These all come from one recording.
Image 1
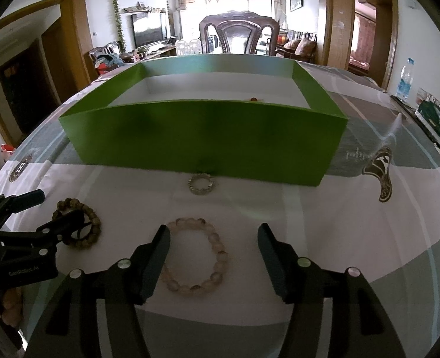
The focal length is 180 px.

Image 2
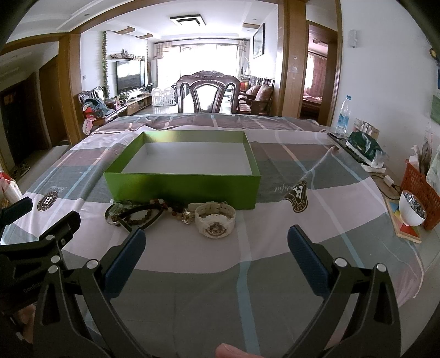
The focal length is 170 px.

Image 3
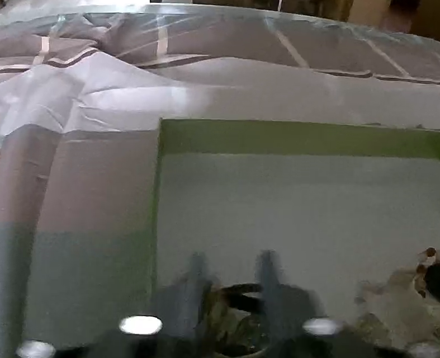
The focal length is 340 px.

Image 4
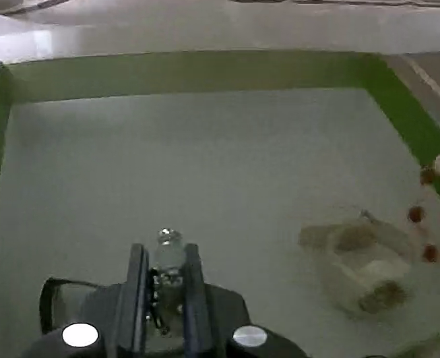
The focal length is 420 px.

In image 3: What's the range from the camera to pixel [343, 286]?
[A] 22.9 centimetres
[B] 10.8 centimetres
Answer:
A
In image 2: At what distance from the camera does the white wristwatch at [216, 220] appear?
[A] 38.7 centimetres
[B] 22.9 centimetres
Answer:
B
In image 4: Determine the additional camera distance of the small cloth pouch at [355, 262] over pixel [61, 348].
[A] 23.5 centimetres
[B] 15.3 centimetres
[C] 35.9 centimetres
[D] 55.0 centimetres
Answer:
B
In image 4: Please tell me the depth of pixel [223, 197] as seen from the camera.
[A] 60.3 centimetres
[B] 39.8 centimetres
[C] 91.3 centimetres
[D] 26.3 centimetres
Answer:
D
